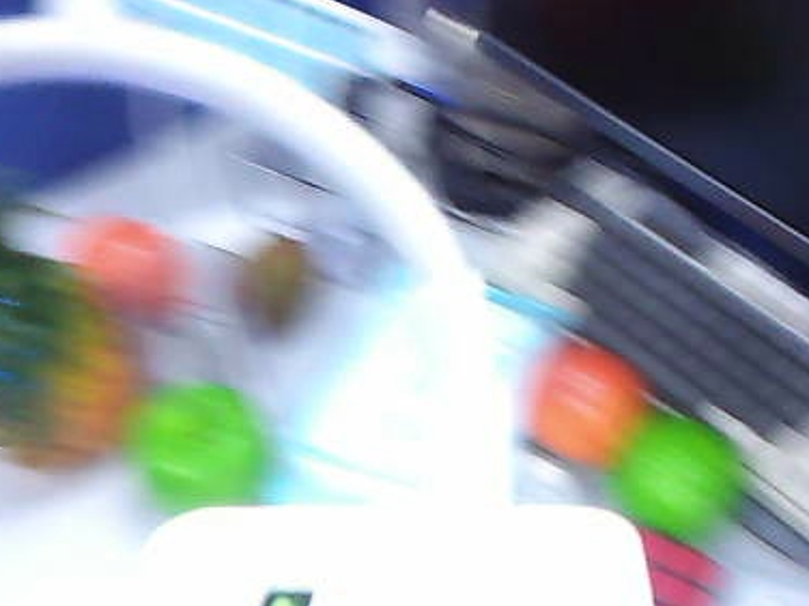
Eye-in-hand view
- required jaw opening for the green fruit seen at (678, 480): 7.0 cm
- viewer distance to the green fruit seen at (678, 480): 55.9 cm
